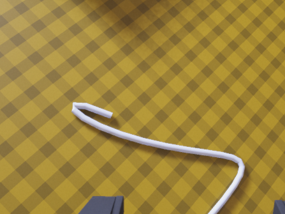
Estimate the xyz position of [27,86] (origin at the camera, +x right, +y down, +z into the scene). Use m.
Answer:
(-0.073, -0.013, 0.222)

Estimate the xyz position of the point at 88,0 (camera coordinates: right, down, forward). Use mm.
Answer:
(-40, -78, 250)

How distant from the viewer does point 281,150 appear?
0.800 feet

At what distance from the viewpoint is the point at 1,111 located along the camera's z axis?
0.703 feet

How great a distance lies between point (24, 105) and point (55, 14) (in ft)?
0.228

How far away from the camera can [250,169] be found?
0.769 ft

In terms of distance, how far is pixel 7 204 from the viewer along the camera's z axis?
7.85 inches

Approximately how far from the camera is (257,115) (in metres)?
0.249

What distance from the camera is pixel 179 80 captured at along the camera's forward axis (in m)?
0.244

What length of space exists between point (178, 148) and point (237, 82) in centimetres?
7.4

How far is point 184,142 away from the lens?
0.231 meters

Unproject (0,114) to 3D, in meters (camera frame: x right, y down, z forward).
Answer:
(-0.087, 0.004, 0.214)

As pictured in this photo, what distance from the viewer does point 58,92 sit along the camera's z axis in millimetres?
225

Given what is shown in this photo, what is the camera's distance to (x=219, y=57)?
25.7 centimetres
